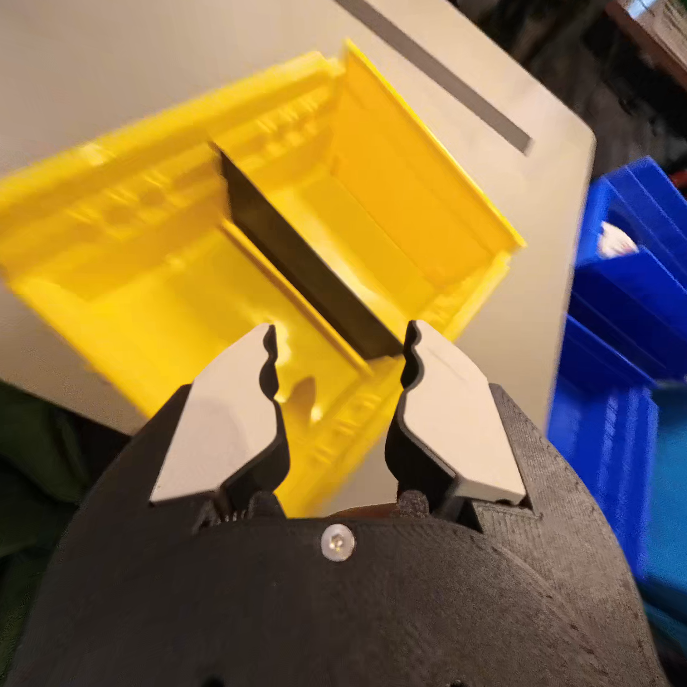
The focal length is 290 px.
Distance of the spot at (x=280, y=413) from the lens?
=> Roughly 0.08 m.
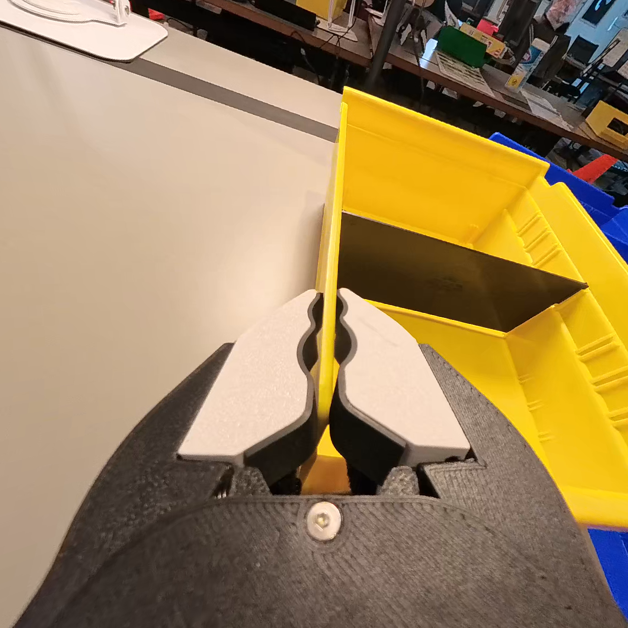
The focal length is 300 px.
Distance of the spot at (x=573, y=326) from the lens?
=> Roughly 0.21 m.
